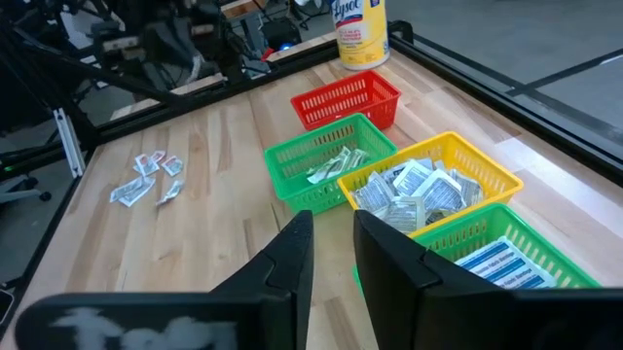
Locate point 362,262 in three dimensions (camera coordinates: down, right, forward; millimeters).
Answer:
(28, 17, 100)

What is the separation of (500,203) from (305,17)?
3.429 metres

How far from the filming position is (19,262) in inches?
69.53

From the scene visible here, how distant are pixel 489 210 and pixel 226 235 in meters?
0.303

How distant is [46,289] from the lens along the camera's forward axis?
42.1 cm

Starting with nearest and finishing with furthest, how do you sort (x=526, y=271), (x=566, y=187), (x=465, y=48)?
(x=526, y=271), (x=566, y=187), (x=465, y=48)

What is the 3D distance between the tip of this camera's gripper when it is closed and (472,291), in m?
0.054

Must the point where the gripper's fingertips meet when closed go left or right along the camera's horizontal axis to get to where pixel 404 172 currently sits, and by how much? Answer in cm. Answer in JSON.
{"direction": "right", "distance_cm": 8.7}

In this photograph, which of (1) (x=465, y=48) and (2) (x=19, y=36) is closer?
(2) (x=19, y=36)

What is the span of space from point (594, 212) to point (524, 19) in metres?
2.732

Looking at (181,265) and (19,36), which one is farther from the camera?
(19,36)

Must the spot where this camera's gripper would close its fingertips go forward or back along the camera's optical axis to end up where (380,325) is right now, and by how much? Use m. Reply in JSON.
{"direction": "back", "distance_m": 0.021}

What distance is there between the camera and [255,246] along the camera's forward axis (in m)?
0.386

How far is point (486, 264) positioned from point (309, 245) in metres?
0.246

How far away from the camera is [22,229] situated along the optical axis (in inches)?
78.35

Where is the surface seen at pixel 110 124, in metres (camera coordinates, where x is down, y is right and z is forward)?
(-0.113, -0.467, 0.732)

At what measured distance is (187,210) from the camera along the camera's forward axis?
46.9 cm

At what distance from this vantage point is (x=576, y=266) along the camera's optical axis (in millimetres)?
226

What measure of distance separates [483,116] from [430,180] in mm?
212

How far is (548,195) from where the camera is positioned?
1.098 ft

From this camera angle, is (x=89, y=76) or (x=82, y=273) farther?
(x=89, y=76)

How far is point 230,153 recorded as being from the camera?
0.553 metres

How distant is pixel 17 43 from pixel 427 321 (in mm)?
781

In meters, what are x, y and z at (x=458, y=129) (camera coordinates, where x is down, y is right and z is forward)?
(-0.062, 0.210, 0.448)

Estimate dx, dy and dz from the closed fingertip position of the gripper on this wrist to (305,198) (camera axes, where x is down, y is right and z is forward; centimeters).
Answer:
(1.1, -1.6, 25.4)

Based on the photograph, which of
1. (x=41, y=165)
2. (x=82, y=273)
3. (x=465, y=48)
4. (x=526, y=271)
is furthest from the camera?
(x=465, y=48)

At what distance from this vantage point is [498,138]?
0.416 metres
